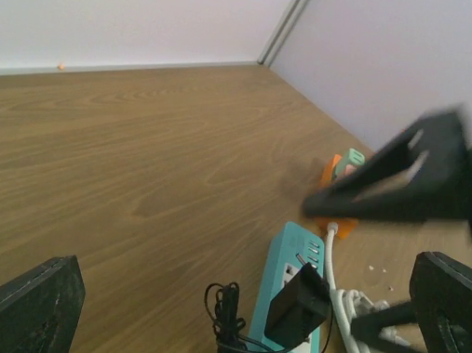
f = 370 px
Query: With y measured upward from the image's bottom edge, which of the teal power strip or the black adapter comes first when sorting by y descending?
Result: the teal power strip
Query: If a depth cutoff kept only the closer of the black adapter and the teal power strip, would the black adapter be cut out?
Result: no
Query: Which direction in the picture, left or right, would the teal power strip travel if it were pushed directly toward the gripper?
Result: left
Query: In a depth image where larger numbers mean farther from the camera, which would have the larger value, the black adapter or the teal power strip?
Result: the teal power strip
